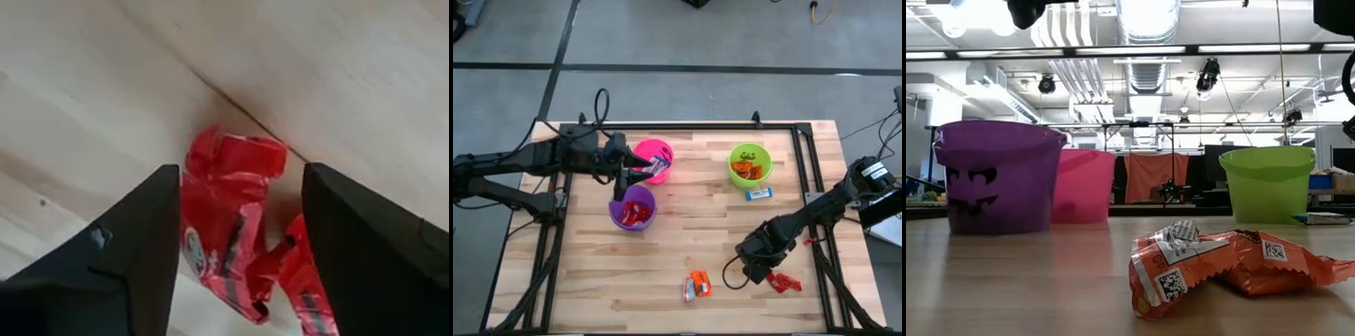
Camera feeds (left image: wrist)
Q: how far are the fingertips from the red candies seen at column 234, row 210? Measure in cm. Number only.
0.8
